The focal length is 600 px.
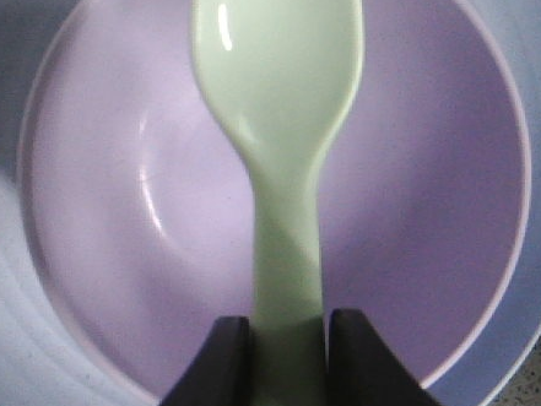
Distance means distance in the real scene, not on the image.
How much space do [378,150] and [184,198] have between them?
0.222ft

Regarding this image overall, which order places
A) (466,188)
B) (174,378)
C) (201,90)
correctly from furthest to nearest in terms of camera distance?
(466,188) → (174,378) → (201,90)

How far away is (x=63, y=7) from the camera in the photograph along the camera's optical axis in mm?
182

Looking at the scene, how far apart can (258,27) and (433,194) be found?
10.4cm

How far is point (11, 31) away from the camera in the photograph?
17.8 cm

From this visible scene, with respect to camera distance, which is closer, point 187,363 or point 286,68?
point 286,68

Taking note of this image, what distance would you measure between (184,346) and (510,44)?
15.0 cm

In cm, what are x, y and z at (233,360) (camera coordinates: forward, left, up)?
(9.4, 0.6, -2.4)

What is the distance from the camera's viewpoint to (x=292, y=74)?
0.381ft

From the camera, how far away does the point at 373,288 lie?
0.199 m

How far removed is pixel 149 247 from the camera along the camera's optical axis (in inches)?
7.59

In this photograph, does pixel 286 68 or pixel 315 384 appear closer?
pixel 315 384

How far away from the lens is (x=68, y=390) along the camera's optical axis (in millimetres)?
190

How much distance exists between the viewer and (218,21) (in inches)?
4.59

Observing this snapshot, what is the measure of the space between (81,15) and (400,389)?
0.133 m

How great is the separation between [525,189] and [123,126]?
0.403ft

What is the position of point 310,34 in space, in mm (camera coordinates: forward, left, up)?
(117, -8, 33)

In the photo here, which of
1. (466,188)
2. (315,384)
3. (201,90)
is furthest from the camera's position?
(466,188)

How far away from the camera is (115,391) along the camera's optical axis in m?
0.185

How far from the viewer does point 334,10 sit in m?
0.116

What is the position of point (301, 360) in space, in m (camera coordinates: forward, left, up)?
(0.102, -0.005, -0.027)

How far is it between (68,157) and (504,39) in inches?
5.87
